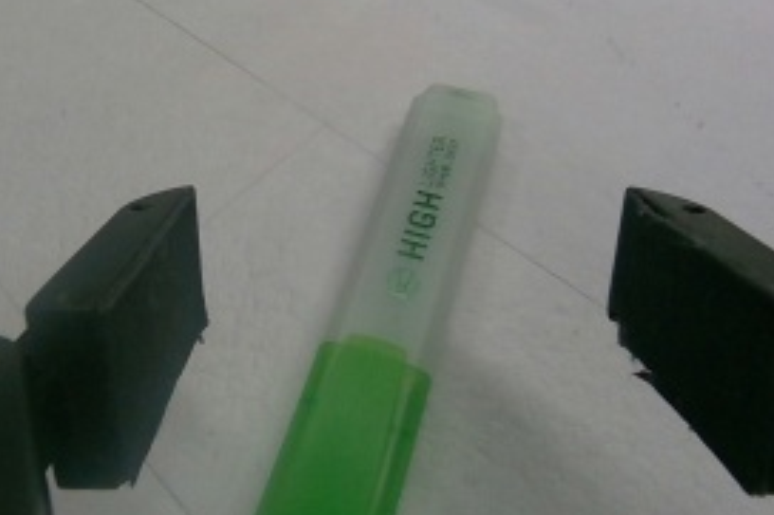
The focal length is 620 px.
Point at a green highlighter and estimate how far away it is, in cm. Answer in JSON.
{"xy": [408, 322], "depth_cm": 13.1}
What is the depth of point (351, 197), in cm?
16.8
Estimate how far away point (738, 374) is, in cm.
7.2
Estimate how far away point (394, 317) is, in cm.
13.2
